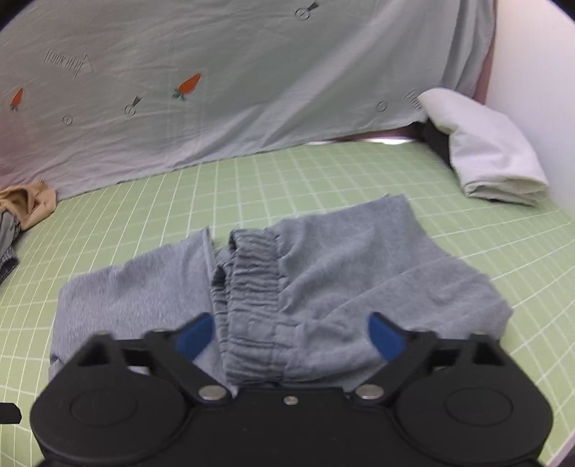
Find the depth of point (144, 309). Use mm. Return JSON. -> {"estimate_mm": 241}
distance camera point (137, 134)
Use mm. Return JSON. -> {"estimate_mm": 488}
Point (487, 288) or point (401, 159), farther from camera? Return JSON. -> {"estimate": "point (401, 159)"}
For this image, determine the depth of point (436, 195). Use mm. Return JSON. -> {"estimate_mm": 419}
Who is nearer to the camera, point (488, 348) or point (367, 175)? Return JSON. -> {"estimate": "point (488, 348)"}
Tell me how far it is between point (436, 195) and point (487, 288). Use mm. Return JSON. -> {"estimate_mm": 240}
distance point (144, 309) and point (488, 348)
Use mm. Return JSON. -> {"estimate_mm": 281}
